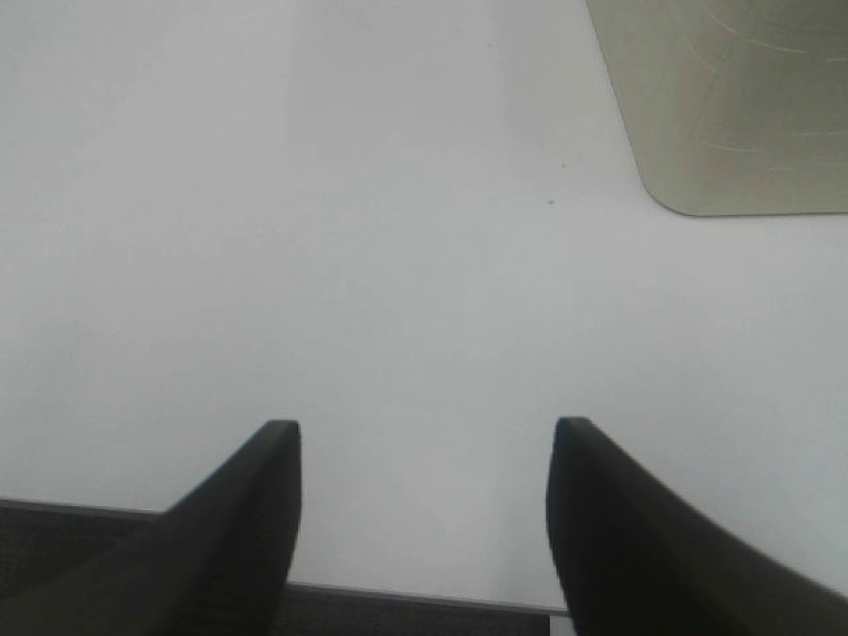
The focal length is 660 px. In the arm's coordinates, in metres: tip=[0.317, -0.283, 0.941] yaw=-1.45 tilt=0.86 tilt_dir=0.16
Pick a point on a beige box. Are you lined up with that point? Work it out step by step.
Beige box: pixel (729, 107)
Going straight down, the gripper lands at: (433, 581)
Gap right in the image ≈ 0.155 m
Gap up in the image ≈ 0.216 m
Image right, in the arm's axes = (cos(yaw), sin(yaw)) = (cos(-1.45), sin(-1.45)) = (0.121, -0.993)
Image up, in the arm's axes = (-sin(yaw), cos(yaw)) = (0.993, 0.121)
Move = gap right · image right + gap up · image up = 0.155 · (0.121, -0.993) + 0.216 · (0.993, 0.121) = (0.233, -0.128) m
Goal = tip + move = (0.317, -0.283) + (0.233, -0.128) = (0.550, -0.411) m
Length of the move = √(0.233² + (-0.128)²) = 0.266 m
Lined up (within 0.02 m)? 0.266 ≥ 0.02, so no
